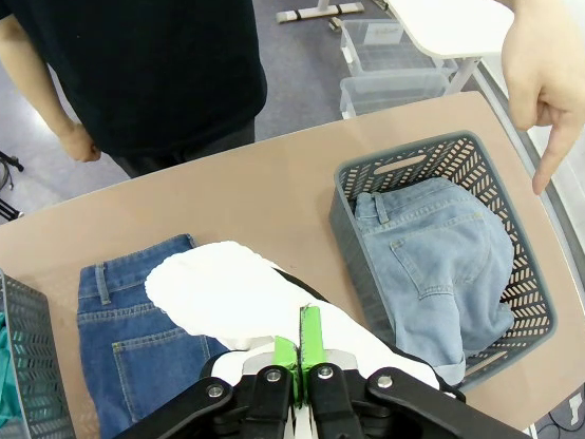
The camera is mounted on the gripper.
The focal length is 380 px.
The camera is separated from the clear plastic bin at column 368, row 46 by 173.3 centimetres.
